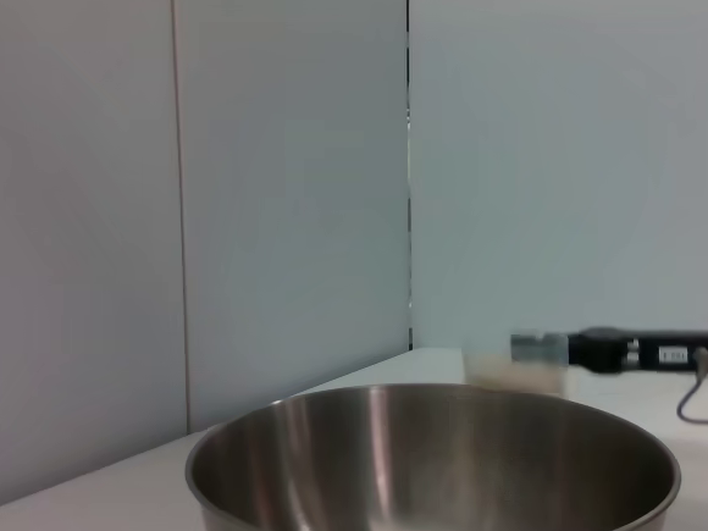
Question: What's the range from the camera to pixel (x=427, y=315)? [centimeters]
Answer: 97.6

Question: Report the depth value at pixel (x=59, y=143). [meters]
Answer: 0.549

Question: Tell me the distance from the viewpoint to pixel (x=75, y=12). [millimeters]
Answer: 555

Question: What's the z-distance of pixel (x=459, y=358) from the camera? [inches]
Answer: 35.7

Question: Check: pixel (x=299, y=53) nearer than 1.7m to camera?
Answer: Yes.

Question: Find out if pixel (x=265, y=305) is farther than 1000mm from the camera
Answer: No.

